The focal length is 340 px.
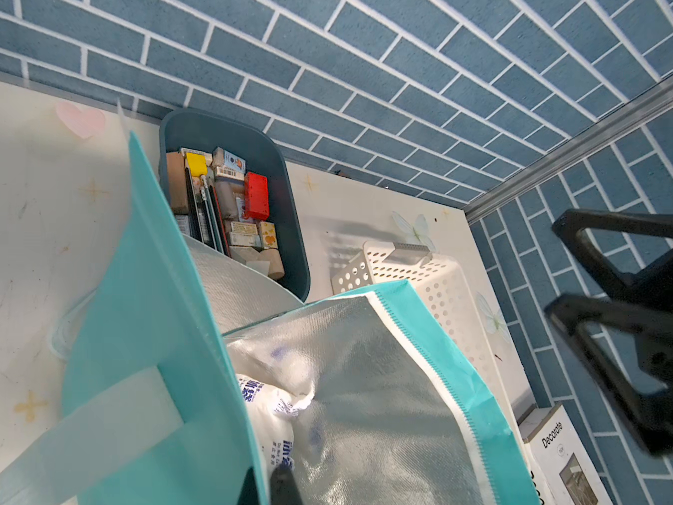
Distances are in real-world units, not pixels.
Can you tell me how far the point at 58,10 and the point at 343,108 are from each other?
1.215 feet

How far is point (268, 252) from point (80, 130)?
265 millimetres

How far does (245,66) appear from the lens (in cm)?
43.2

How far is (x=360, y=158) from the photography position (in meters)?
0.66

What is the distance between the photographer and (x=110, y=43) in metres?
0.36

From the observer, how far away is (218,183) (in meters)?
0.42

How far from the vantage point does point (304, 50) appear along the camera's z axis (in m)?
0.44

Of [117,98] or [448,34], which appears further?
[448,34]

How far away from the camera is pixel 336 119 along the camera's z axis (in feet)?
1.83

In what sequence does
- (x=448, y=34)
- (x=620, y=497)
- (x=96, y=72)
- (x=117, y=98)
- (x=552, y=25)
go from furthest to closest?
1. (x=620, y=497)
2. (x=552, y=25)
3. (x=448, y=34)
4. (x=117, y=98)
5. (x=96, y=72)

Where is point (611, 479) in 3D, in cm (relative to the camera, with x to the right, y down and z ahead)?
(48.0, 38.3, 68.2)

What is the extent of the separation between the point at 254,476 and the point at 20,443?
287 mm

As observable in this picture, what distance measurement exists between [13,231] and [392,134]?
558 mm

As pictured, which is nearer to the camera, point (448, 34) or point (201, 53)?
point (201, 53)

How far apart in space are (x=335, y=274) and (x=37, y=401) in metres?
0.38

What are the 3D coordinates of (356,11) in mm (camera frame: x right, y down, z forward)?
(17, -259, 423)

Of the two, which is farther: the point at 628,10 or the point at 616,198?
the point at 616,198

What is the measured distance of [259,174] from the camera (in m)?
0.47

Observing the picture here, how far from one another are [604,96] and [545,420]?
53.0 centimetres

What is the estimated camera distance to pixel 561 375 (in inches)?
29.81

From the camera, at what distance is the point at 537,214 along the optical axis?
833 millimetres

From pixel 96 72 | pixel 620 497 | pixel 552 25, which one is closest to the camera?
pixel 96 72

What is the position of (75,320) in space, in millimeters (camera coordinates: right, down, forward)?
(-250, 60, 275)
